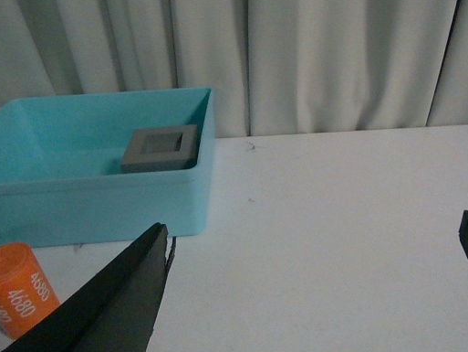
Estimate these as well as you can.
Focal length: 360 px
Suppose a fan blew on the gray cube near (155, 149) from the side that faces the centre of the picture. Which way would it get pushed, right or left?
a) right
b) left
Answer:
b
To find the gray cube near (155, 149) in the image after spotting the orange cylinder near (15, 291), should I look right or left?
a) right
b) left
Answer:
a
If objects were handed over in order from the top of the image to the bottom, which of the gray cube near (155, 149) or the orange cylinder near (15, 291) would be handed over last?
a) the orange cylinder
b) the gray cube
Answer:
a
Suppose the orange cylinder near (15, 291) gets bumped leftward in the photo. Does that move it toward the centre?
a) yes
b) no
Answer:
b
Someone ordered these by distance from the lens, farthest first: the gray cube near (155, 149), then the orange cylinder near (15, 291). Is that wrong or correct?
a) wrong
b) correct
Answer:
b
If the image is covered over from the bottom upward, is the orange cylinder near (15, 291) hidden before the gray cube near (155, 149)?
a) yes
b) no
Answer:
a
